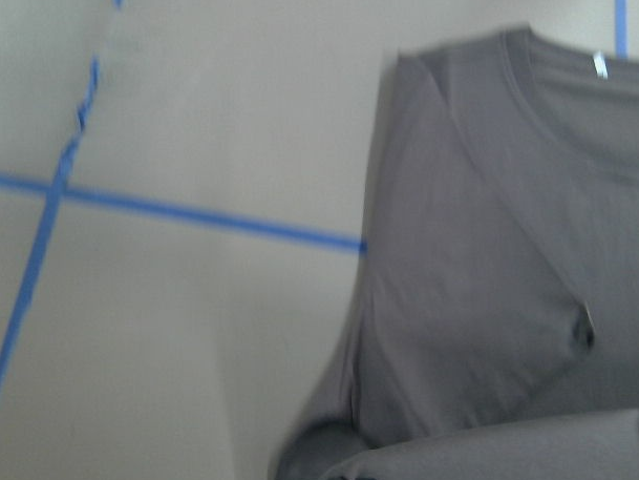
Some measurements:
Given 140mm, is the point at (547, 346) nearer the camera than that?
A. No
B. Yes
A
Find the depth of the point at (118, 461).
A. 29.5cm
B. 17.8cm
A
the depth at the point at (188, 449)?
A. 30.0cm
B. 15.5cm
A
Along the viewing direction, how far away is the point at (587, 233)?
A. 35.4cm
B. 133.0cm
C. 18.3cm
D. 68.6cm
A
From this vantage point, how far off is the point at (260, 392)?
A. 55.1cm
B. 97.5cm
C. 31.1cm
C
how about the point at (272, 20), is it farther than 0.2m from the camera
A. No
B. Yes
B
